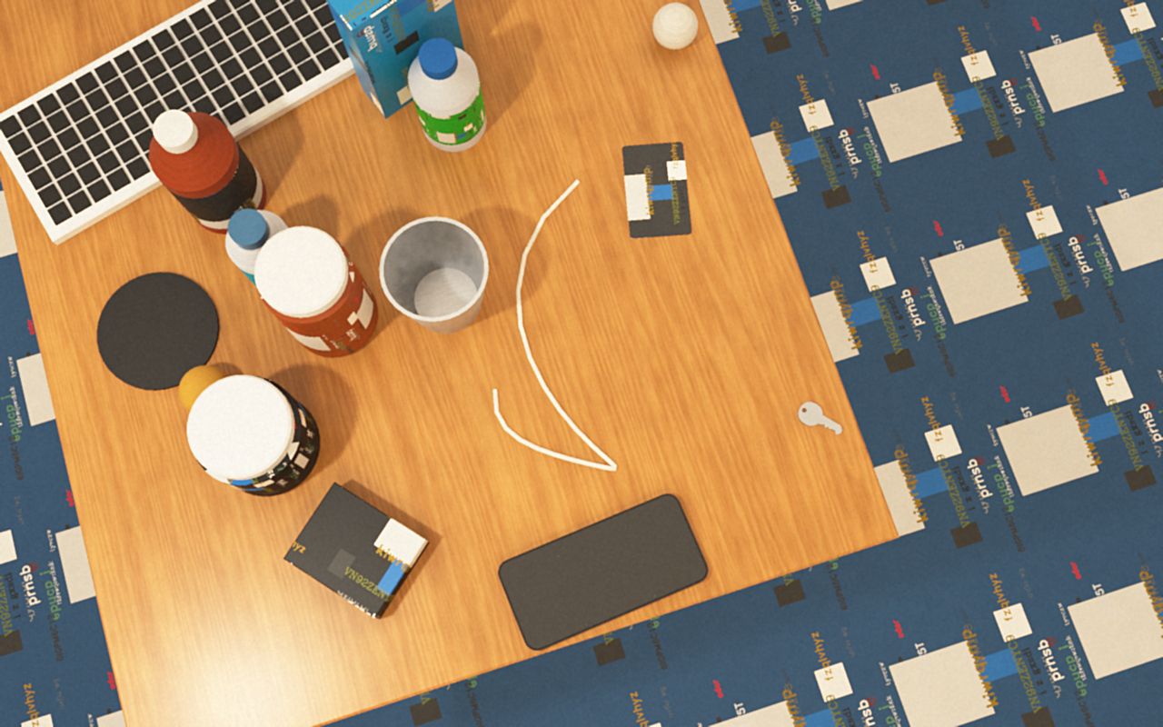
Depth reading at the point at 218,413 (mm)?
That's 965 mm.

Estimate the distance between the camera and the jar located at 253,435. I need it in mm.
Roughly 961 mm.

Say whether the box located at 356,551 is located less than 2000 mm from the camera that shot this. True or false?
true

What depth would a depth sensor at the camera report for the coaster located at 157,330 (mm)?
Depth: 1076 mm.

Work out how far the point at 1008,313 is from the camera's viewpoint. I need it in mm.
Its depth is about 2011 mm.

